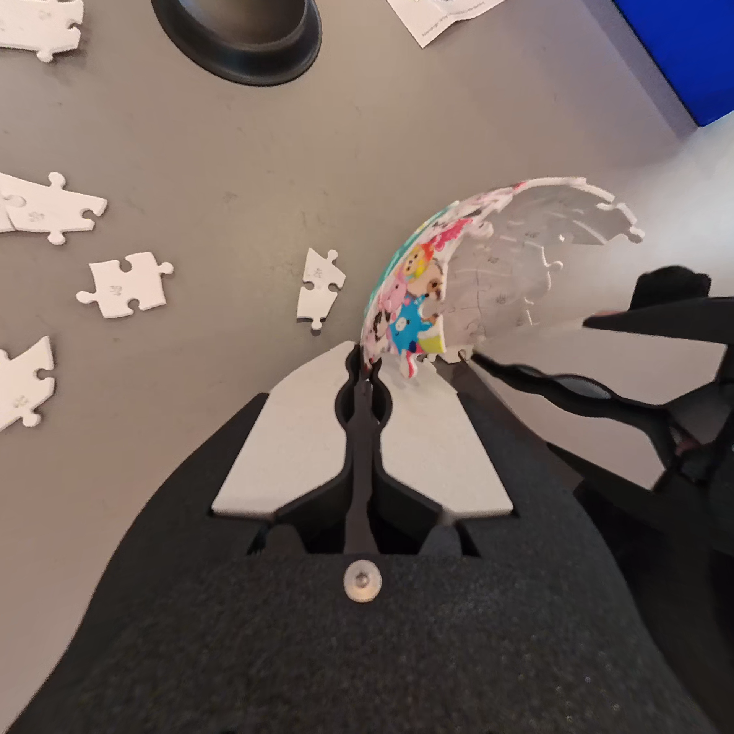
> The half-built puzzle ball at pixel (496,274) to pixel (624,276), how far?
around 5.8 inches
> What is the distance between the camera and pixel (287,242)?
around 6.9 inches
> distance camera pixel (46,610)
around 5.2 inches
